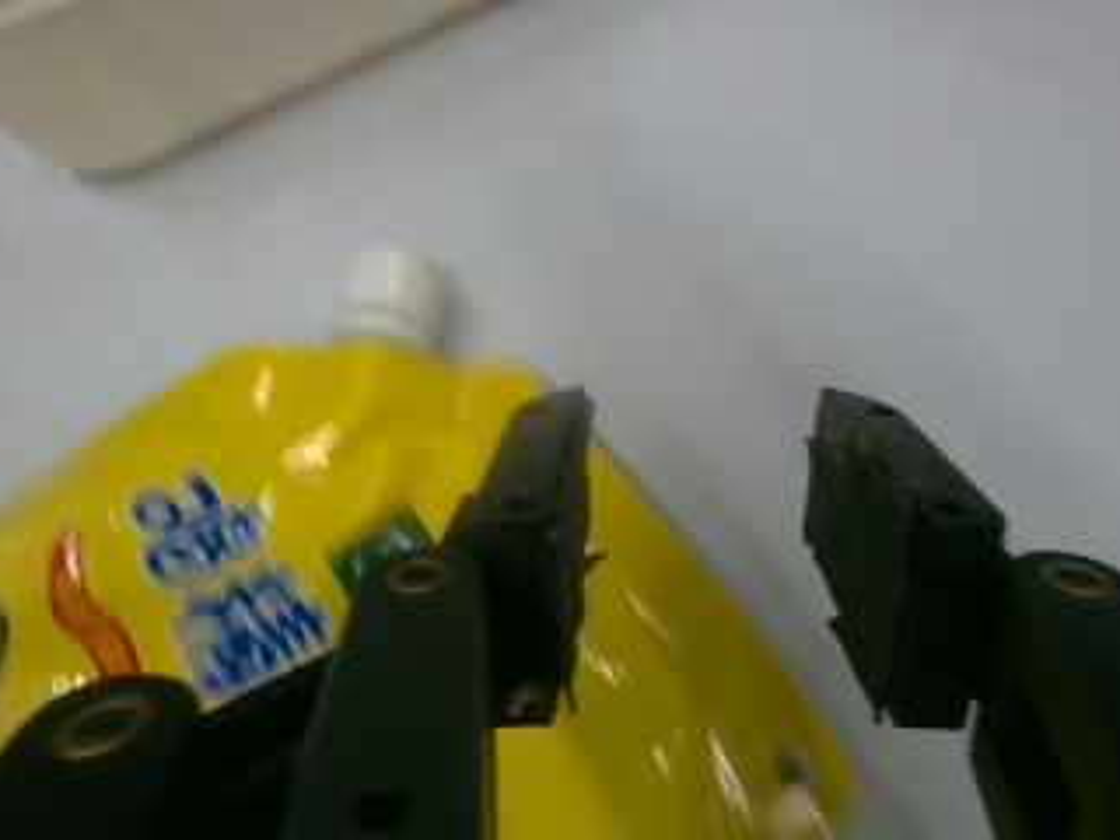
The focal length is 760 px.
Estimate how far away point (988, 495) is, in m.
0.156
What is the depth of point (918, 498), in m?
0.074
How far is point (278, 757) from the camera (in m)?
0.062
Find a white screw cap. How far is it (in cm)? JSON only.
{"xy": [393, 295], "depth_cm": 16.8}
